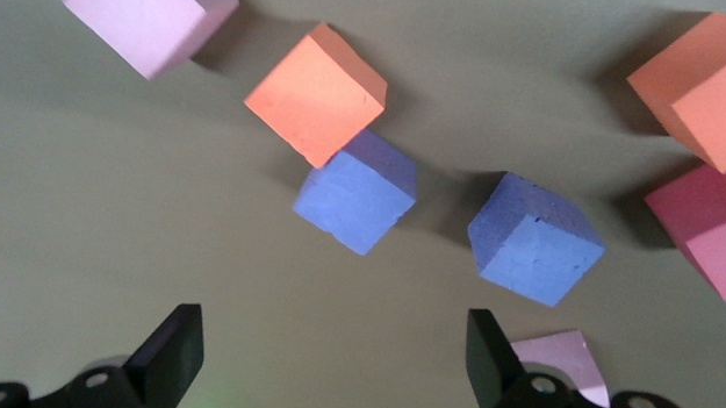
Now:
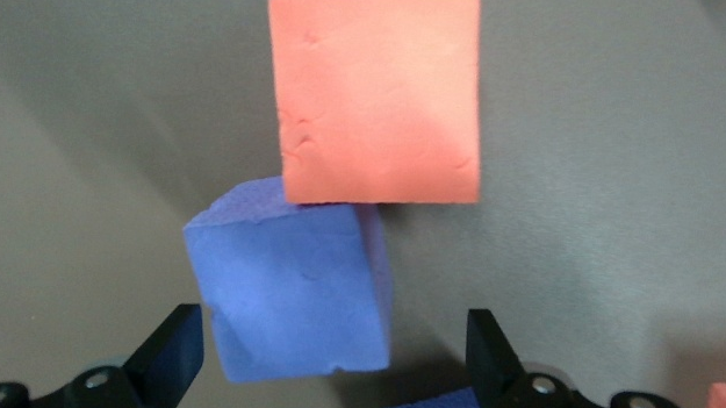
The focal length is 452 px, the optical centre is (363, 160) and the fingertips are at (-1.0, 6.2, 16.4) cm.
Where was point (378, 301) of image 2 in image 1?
[396, 182]
